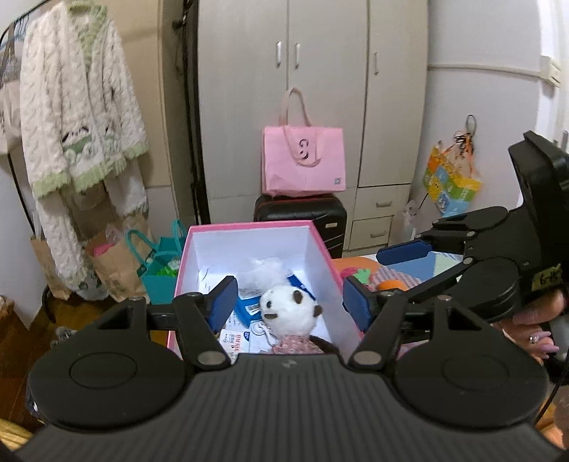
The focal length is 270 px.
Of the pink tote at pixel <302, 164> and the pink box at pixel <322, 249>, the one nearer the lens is the pink box.
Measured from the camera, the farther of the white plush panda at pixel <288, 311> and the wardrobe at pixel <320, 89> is the wardrobe.
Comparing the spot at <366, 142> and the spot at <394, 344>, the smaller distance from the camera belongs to the spot at <394, 344>.
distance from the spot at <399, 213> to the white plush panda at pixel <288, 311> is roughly 47.8in
